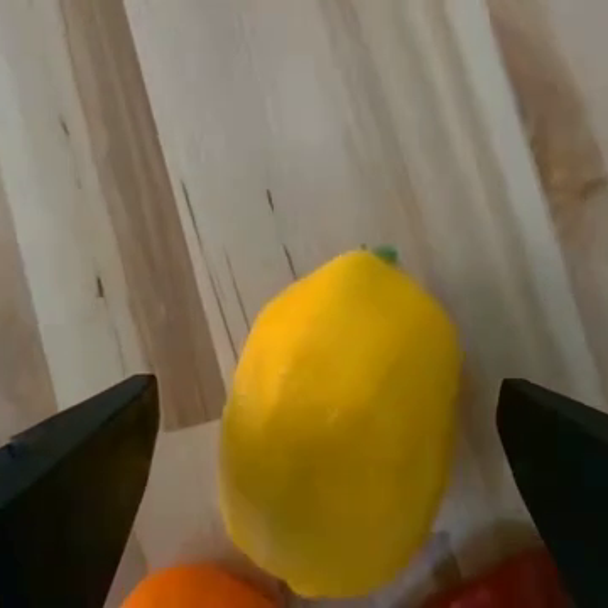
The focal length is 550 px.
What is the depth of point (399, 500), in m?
0.10
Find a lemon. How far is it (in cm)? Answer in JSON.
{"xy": [335, 419], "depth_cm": 9.2}
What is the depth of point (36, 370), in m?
0.14
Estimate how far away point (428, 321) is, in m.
0.10
